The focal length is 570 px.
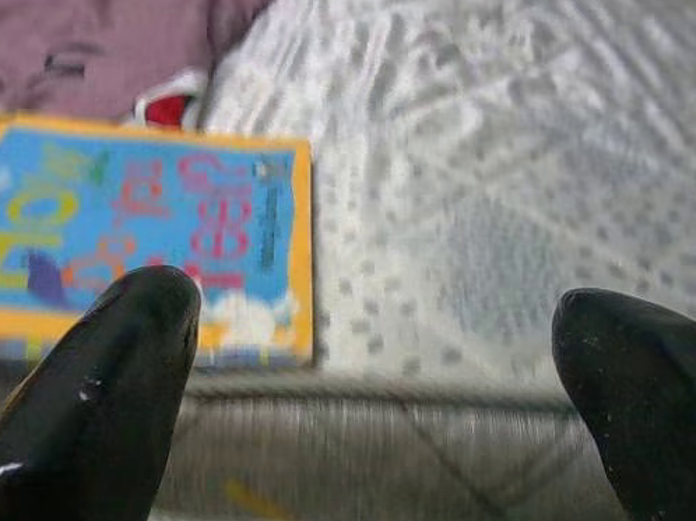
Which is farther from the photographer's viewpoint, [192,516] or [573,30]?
[573,30]

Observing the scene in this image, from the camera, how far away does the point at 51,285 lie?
23.5cm

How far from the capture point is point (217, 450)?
220 mm

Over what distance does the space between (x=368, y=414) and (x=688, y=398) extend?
0.160 meters

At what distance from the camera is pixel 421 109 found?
0.401 m

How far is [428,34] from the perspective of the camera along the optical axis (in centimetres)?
52.0

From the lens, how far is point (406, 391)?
0.220 meters

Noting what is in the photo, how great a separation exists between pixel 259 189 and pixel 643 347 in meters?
0.250

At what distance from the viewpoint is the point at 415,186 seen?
12.84 inches

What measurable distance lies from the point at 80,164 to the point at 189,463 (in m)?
0.172

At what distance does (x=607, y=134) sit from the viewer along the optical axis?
37.3 cm

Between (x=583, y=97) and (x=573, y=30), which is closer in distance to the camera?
(x=583, y=97)

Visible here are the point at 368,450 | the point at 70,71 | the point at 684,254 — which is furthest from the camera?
the point at 70,71

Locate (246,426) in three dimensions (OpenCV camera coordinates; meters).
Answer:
(-0.039, 0.064, 0.218)

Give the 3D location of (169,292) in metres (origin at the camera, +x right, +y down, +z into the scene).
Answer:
(-0.028, 0.005, 0.090)

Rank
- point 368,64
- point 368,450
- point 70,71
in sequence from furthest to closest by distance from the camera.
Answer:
1. point 368,64
2. point 70,71
3. point 368,450

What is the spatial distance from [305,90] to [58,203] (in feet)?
0.694

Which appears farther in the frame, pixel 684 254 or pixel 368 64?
pixel 368 64

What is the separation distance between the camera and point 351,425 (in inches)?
8.53

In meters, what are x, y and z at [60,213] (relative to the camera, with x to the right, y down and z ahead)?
(-0.137, -0.023, 0.270)

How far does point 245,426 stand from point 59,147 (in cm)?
19.5

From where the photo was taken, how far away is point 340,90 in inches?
16.77

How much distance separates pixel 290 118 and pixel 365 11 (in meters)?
0.238
